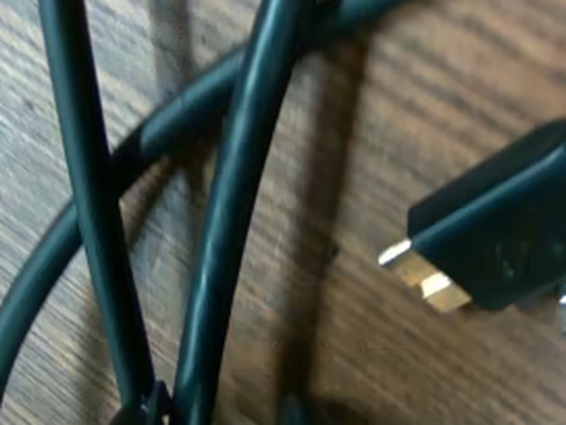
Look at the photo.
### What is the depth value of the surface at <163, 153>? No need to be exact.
About 10 cm.

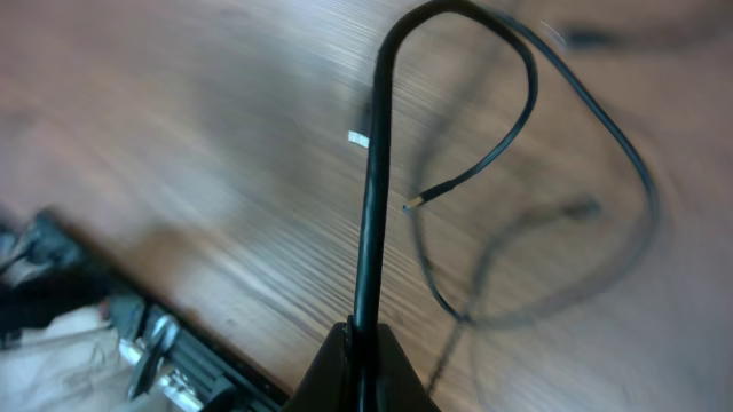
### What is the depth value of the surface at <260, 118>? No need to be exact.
About 38 cm.

